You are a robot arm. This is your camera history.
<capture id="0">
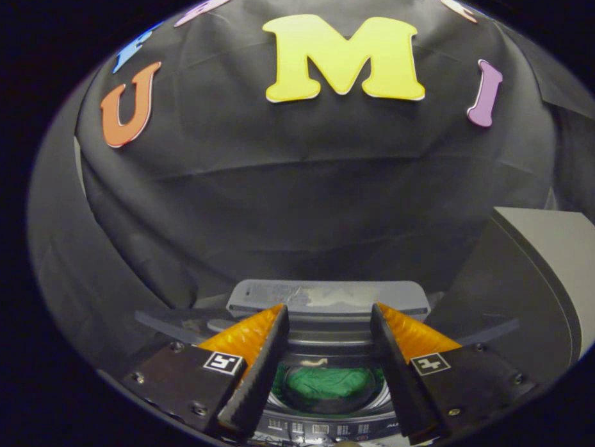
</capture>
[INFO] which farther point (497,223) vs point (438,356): Point (497,223).
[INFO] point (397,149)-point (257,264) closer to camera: Point (397,149).
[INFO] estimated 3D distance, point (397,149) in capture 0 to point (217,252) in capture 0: 0.639 m.
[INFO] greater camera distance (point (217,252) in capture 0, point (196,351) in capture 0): Point (217,252) in capture 0.
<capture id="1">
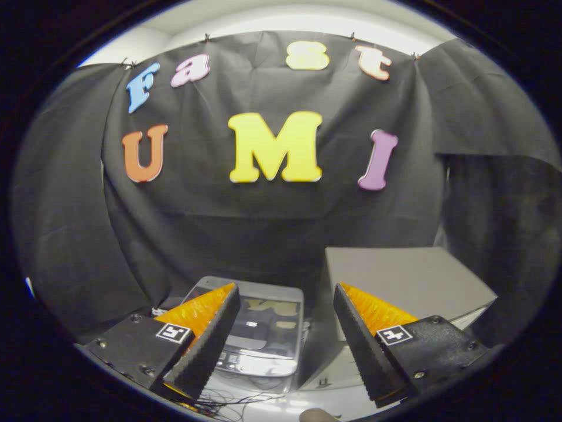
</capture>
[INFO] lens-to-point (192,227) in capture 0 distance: 0.598 m.
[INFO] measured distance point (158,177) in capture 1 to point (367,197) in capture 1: 0.934 m.
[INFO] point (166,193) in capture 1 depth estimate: 0.746 m.
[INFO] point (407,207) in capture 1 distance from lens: 0.698 m.
